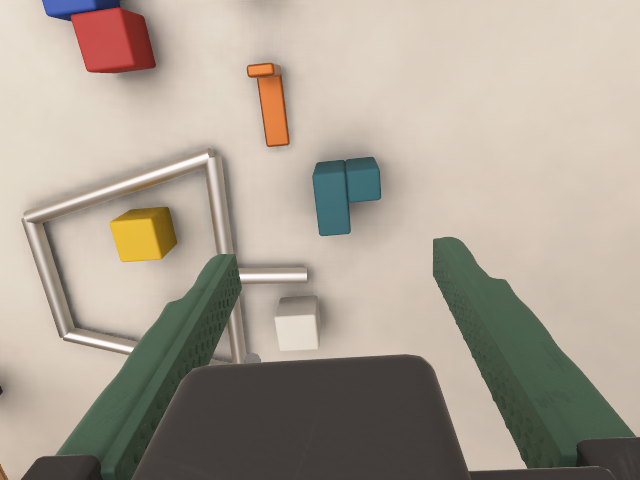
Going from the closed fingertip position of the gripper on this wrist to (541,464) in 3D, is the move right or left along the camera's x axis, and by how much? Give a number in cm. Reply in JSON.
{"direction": "right", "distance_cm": 3.7}

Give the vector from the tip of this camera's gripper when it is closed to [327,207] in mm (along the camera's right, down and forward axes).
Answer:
(-1, -30, 75)

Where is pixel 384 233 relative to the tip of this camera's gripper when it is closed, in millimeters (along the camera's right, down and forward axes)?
(41, -15, 122)

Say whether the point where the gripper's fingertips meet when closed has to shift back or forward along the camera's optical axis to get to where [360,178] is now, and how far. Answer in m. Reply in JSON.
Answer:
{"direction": "forward", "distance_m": 0.068}

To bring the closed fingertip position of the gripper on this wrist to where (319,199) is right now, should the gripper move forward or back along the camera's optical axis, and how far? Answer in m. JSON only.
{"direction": "forward", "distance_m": 0.073}

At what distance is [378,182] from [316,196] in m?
0.04

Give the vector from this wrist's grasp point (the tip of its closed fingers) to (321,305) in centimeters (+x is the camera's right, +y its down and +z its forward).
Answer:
(-0.5, 4.1, 14.6)

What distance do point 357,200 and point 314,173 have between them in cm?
3.0

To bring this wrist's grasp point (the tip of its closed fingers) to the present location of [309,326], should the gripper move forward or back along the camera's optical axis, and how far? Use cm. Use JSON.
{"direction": "forward", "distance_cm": 11.8}

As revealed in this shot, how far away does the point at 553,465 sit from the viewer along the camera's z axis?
73mm

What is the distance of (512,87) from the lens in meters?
0.25

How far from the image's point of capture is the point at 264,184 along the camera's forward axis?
281 mm

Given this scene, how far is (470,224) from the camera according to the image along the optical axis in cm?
28.4

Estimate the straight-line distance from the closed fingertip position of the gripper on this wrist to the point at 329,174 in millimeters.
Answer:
83

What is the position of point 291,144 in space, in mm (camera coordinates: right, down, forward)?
(-19, -64, 270)

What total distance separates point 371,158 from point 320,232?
2.38 inches

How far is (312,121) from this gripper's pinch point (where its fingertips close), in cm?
13.0

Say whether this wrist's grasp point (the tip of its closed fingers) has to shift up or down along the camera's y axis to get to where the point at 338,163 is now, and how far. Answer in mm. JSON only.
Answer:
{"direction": "up", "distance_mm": 59}

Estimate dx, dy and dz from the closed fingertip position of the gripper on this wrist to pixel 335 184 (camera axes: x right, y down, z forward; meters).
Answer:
(0.003, -0.043, 0.070)

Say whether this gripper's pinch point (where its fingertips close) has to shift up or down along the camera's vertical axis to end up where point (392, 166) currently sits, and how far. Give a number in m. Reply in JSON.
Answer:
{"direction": "up", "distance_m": 0.060}
